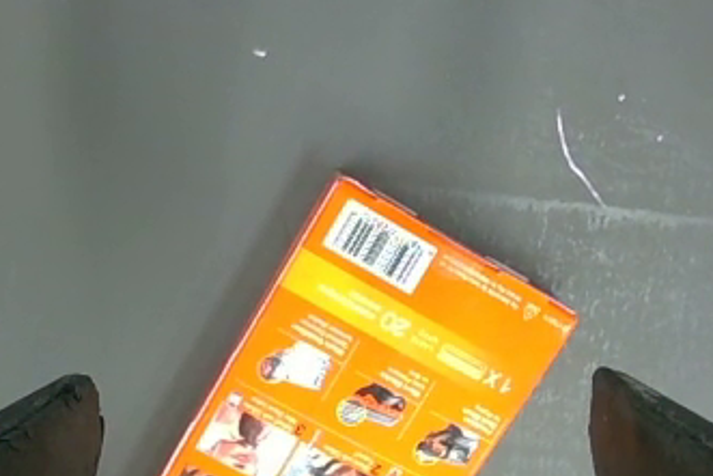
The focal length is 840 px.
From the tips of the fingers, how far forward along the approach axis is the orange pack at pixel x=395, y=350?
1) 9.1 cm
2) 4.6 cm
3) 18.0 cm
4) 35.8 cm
1
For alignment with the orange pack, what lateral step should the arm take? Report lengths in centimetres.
1.9 cm to the right
